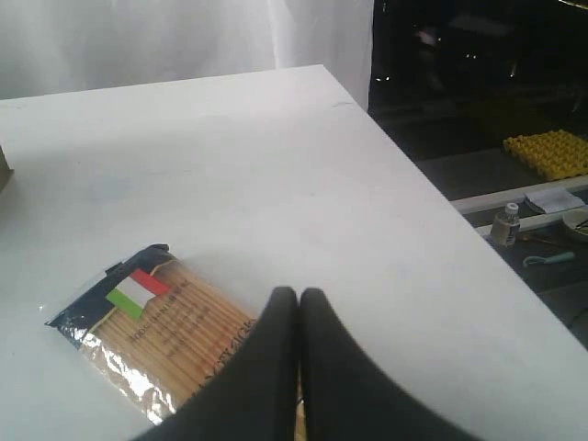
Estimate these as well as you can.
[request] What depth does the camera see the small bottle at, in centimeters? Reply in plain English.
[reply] 102cm from the camera.
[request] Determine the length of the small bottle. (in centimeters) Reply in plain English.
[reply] Roughly 10cm at its longest.
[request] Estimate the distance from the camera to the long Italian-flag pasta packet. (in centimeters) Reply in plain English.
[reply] It's roughly 30cm from the lens.
